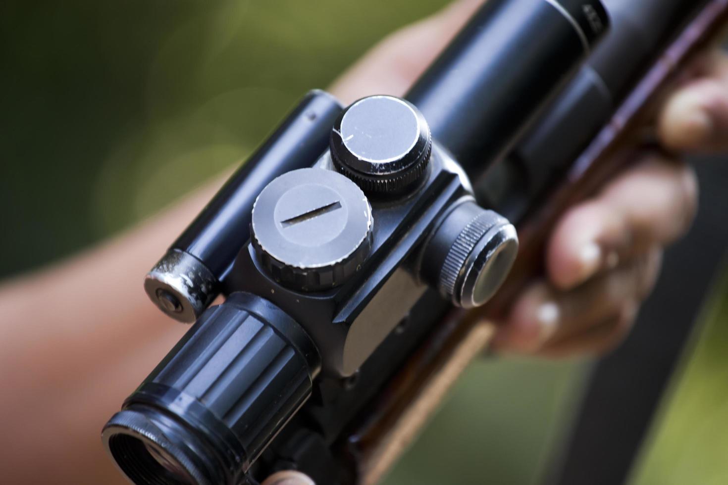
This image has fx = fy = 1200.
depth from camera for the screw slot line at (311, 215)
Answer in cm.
25.6
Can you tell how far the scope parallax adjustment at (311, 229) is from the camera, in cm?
25.6
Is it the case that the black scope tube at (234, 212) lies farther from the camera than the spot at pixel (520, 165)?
no
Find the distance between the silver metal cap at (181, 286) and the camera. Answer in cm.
26.7
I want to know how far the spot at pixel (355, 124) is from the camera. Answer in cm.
26.5
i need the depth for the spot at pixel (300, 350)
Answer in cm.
26.2
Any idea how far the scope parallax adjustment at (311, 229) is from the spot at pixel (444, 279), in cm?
3.5
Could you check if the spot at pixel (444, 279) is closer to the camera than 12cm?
no
